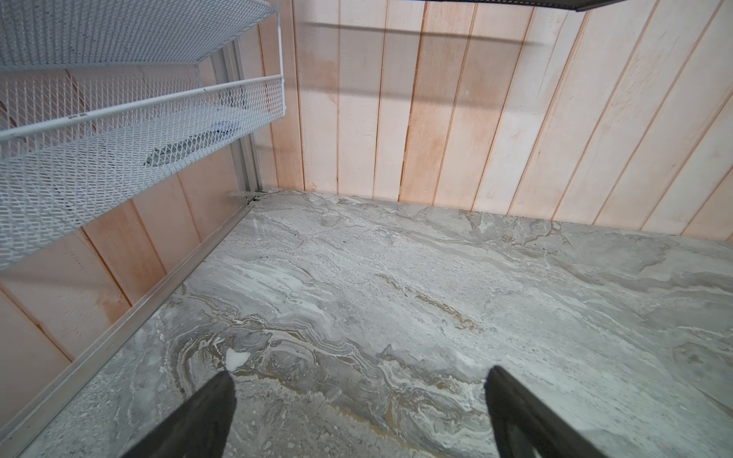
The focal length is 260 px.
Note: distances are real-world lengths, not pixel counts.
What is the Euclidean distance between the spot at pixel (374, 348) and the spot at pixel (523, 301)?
The distance of the spot at pixel (374, 348) from the spot at pixel (523, 301) is about 182 mm.
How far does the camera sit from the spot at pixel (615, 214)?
From the viewpoint of this photo, the spot at pixel (615, 214) is 447 mm away.
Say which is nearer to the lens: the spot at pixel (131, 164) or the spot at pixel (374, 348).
Of the spot at pixel (131, 164) and the spot at pixel (374, 348), the one in front from the camera's view is the spot at pixel (131, 164).
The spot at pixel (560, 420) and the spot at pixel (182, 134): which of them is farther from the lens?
Of the spot at pixel (560, 420) and the spot at pixel (182, 134), the more remote from the camera is the spot at pixel (182, 134).
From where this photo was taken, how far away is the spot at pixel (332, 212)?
Seen from the camera, the spot at pixel (332, 212) lies at a depth of 423 mm.
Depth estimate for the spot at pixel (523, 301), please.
By my estimate, the spot at pixel (523, 301) is 290 mm from the camera.
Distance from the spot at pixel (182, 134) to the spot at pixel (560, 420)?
The distance from the spot at pixel (560, 420) to the spot at pixel (182, 134) is 305 mm.
